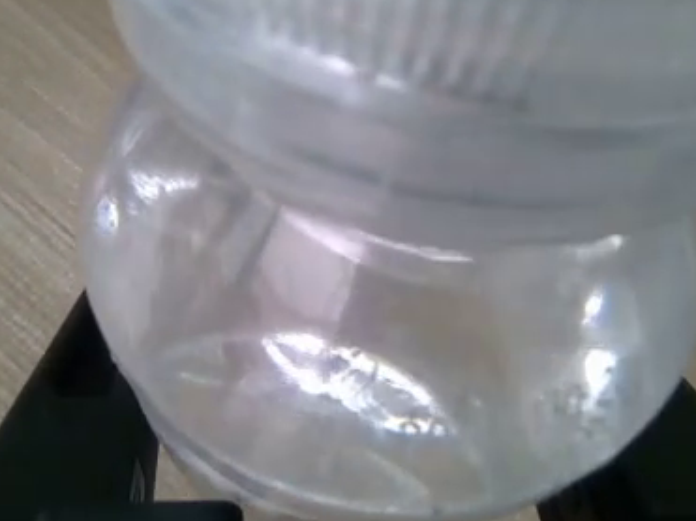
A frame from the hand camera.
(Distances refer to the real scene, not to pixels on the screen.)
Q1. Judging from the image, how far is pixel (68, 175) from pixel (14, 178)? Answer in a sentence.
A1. A straight line from pixel (68, 175) to pixel (14, 178) would be 0.9 inches long.

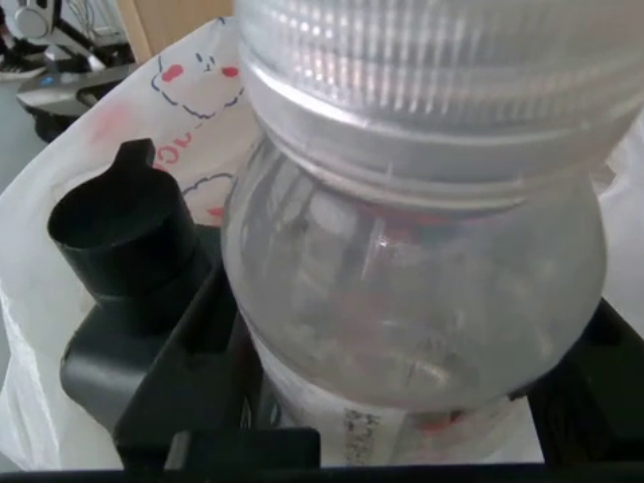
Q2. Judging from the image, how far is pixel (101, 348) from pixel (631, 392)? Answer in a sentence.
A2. A straight line from pixel (101, 348) to pixel (631, 392) would be 4.7 inches long.

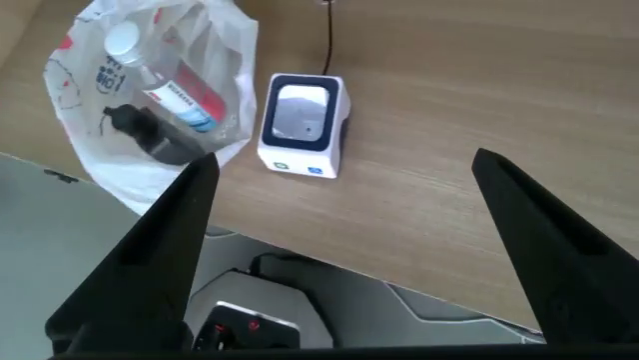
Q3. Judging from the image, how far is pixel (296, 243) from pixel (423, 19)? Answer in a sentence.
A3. A straight line from pixel (296, 243) to pixel (423, 19) would be 14.2 inches long.

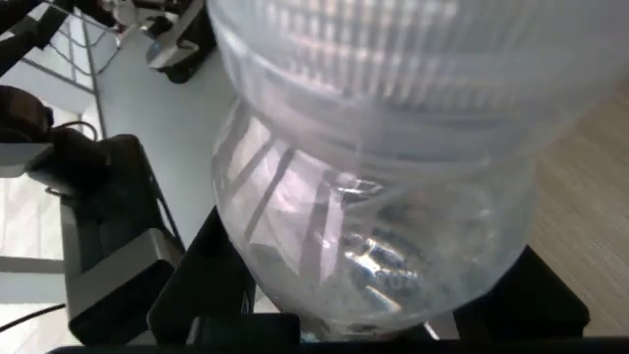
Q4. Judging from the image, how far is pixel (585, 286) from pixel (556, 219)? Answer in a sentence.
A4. A straight line from pixel (585, 286) to pixel (556, 219) would be 2.4 inches long.

